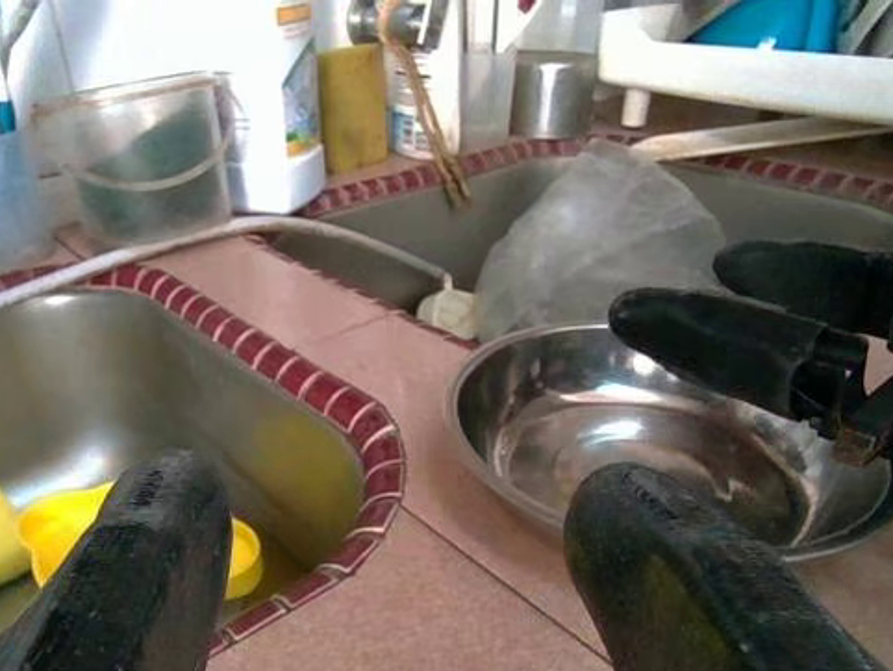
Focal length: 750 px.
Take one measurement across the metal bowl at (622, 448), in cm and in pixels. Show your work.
Real size ~ 13.3 cm
Edge pixels: (462, 372), (837, 551)
Size in pixels = sqrt((837 - 462)**2 + (551 - 372)**2) = 416 px
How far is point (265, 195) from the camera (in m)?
0.525
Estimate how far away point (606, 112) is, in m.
0.734
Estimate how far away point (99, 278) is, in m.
0.467
